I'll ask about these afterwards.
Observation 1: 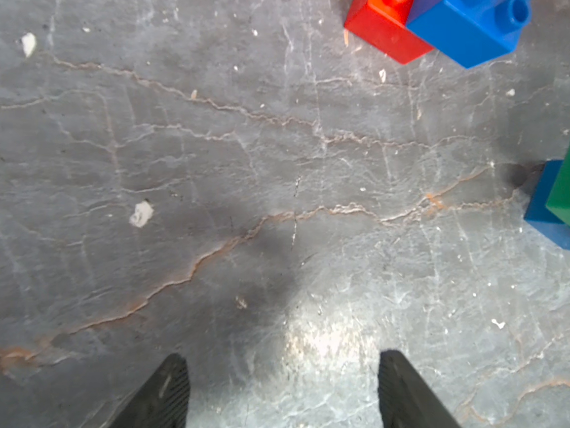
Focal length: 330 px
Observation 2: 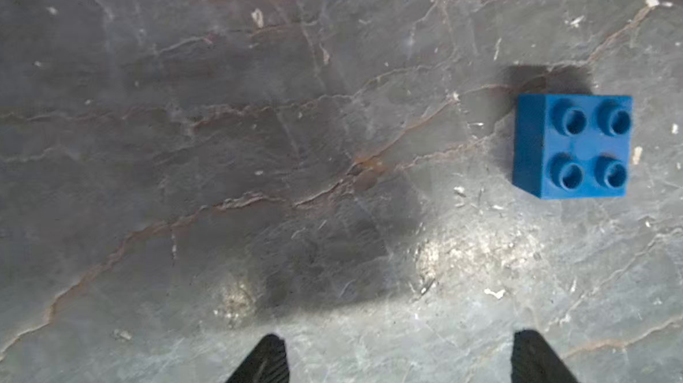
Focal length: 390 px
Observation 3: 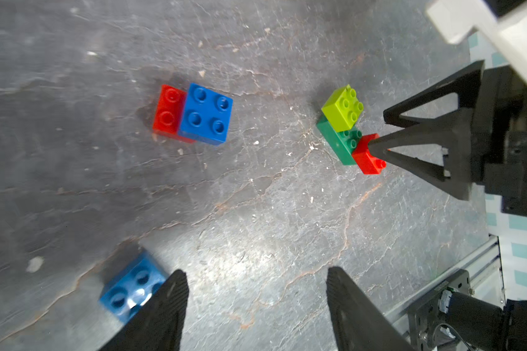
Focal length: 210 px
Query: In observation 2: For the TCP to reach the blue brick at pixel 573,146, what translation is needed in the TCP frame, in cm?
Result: right: 5.8, up: 2.9, forward: 4.9
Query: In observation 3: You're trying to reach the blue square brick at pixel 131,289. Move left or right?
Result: left
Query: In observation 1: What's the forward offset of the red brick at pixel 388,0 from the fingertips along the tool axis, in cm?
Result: 6.7
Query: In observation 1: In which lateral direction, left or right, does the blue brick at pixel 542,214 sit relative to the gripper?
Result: right
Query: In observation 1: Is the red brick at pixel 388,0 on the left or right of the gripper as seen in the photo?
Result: right
